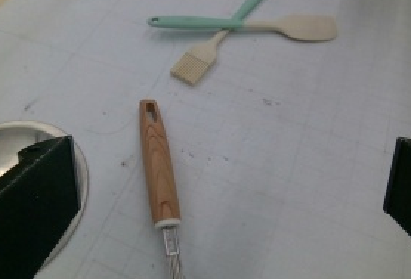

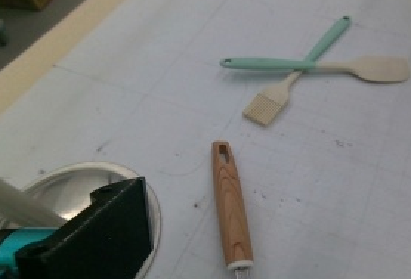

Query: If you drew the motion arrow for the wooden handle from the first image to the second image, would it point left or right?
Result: right
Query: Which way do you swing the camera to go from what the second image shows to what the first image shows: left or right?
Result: right
